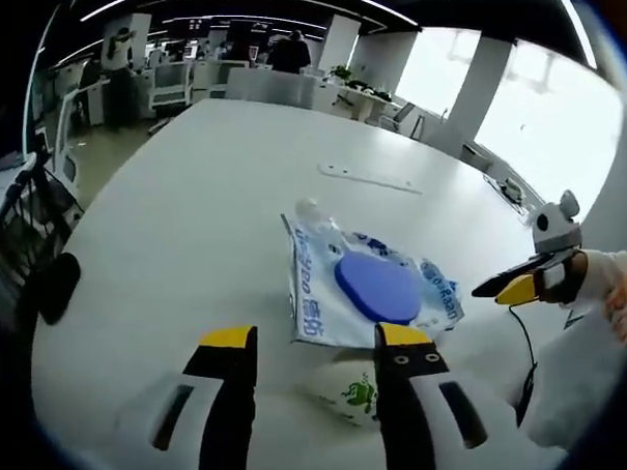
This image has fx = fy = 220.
### Point (x=277, y=251) and point (x=232, y=163): which of them is farther from the lens? Format: JSON
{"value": "point (x=232, y=163)"}

### How far is point (x=449, y=358) from me, looking through this camera (inches)? Format: JSON
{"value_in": 8.5}

### Pick the farther one: point (x=436, y=117) or point (x=414, y=225). Format: JSON
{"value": "point (x=436, y=117)"}

### From where the camera sits, does point (x=461, y=88) lie nearer than point (x=180, y=362)? Format: JSON
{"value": false}

### Compute the norm of the vector from point (x=180, y=362) to point (x=277, y=251). (Unit: inches) Format: JSON
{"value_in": 7.2}

